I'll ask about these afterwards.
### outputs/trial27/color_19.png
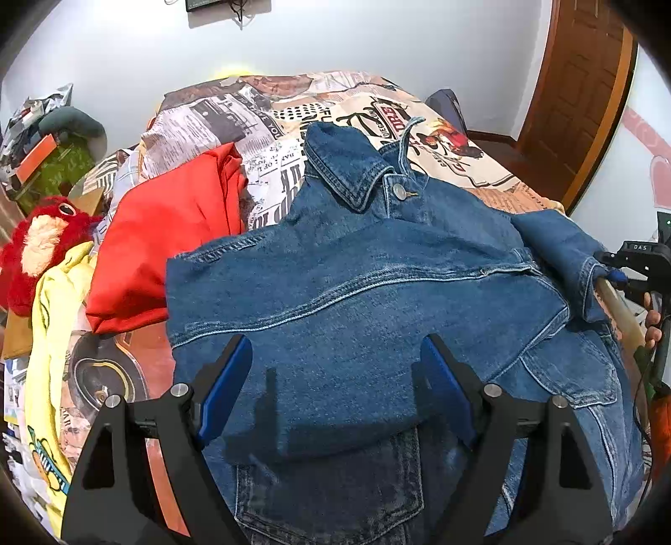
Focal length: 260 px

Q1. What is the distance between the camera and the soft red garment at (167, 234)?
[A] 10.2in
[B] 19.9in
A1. A

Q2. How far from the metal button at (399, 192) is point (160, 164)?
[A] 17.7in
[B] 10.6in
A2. A

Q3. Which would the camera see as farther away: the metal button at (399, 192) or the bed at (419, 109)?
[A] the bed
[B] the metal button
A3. A

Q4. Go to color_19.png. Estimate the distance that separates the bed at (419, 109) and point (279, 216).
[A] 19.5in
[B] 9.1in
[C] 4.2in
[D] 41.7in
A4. A

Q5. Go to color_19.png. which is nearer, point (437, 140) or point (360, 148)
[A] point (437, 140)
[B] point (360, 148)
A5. B

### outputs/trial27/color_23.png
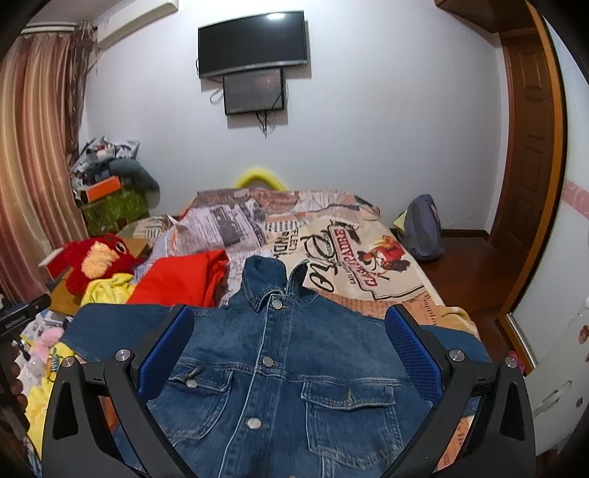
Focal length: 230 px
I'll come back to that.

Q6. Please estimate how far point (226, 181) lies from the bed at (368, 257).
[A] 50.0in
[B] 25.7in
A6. A

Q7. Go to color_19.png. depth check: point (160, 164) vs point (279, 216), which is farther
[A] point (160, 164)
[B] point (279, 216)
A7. A

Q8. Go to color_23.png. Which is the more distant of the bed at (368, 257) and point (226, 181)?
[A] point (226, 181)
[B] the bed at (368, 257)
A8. A

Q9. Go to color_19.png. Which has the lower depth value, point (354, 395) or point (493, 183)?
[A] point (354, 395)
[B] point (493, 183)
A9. A

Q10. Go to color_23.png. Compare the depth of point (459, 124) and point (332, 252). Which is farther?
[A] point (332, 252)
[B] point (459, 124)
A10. B

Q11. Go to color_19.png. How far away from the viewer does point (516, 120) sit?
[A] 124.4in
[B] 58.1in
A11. B

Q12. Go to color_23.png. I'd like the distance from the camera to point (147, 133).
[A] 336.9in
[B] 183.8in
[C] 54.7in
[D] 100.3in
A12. C

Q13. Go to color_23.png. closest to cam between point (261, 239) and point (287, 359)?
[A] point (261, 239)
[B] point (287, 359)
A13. B

